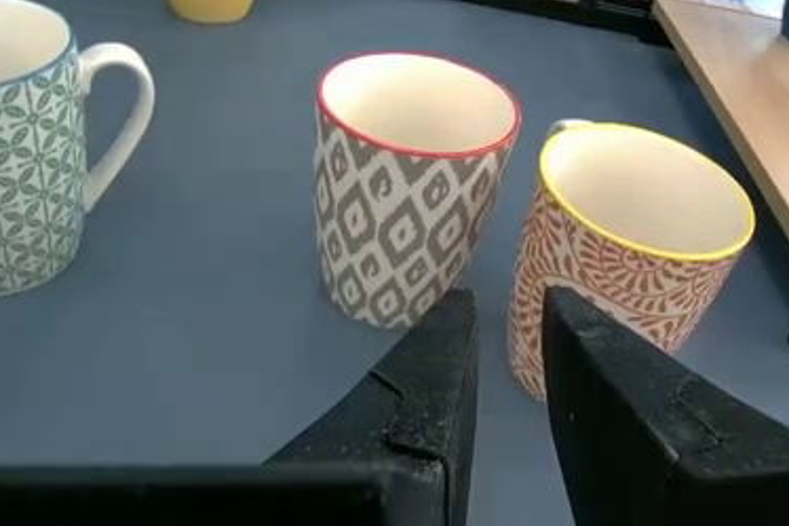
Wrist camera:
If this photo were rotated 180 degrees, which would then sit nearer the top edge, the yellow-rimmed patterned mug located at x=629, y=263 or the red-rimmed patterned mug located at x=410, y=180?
The yellow-rimmed patterned mug.

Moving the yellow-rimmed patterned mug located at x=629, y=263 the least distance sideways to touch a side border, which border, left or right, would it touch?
Right.

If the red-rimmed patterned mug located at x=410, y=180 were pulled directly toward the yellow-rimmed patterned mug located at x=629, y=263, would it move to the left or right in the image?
Right.

